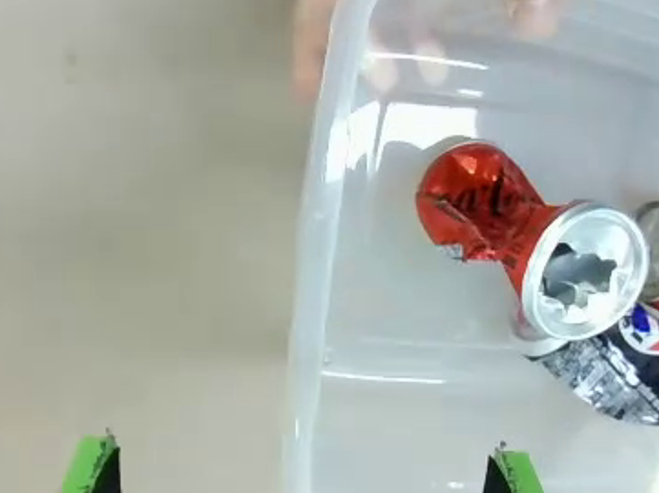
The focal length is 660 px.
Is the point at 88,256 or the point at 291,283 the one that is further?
the point at 291,283

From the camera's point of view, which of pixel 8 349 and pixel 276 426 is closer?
pixel 8 349

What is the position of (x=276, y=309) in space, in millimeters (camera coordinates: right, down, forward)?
(-33, 39, 409)

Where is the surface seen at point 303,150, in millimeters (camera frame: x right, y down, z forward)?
(-15, -57, 392)

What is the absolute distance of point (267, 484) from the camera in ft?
1.430

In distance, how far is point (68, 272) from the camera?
36.8 centimetres

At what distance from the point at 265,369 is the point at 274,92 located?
173 mm

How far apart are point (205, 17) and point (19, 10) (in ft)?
0.349

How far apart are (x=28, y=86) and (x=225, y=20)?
11.8cm

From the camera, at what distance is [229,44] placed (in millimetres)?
366

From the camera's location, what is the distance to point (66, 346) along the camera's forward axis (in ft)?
1.236

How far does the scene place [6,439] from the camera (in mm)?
378

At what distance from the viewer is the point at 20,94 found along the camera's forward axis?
339 millimetres

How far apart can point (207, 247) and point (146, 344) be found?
7.1 centimetres

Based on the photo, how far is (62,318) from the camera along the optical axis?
373mm

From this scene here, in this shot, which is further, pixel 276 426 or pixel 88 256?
pixel 276 426

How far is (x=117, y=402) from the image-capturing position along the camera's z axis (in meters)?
0.393

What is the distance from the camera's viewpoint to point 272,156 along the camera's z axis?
38.7cm

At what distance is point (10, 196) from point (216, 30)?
0.499ft

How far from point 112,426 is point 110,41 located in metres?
0.237

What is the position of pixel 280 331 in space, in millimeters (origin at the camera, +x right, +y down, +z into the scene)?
(-31, 53, 413)
